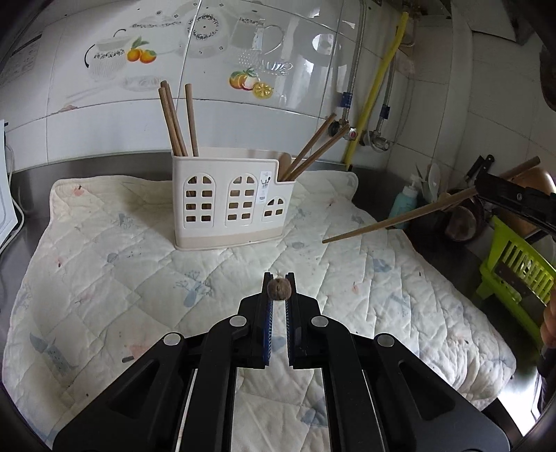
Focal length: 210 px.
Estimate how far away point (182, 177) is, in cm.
25.0
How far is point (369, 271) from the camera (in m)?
0.34
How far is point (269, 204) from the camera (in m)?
0.34
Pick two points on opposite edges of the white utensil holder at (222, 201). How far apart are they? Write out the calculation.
Physical size ~ 15.7 cm
Edge pixels: (231, 148), (237, 245)
Size in the image = sqrt((237 - 231)**2 + (245 - 148)**2) = 97 px
